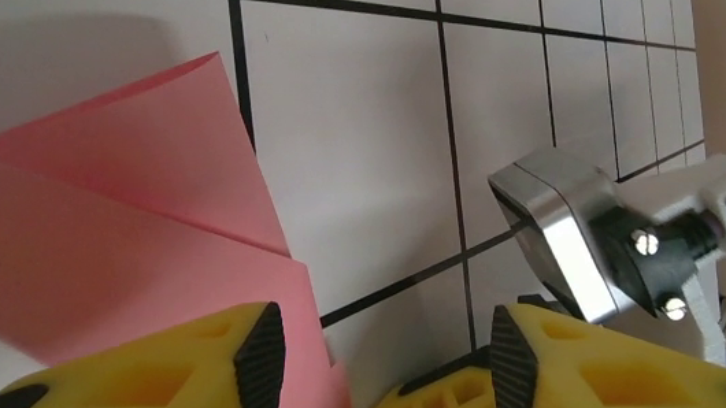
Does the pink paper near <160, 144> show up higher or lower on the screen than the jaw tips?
In the camera image, the pink paper near <160, 144> appears higher than the jaw tips.
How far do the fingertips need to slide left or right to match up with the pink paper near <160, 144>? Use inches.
It's 2 inches to the left.
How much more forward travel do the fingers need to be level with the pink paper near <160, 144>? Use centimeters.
That'd be 5 centimeters.
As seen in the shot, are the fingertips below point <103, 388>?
No.
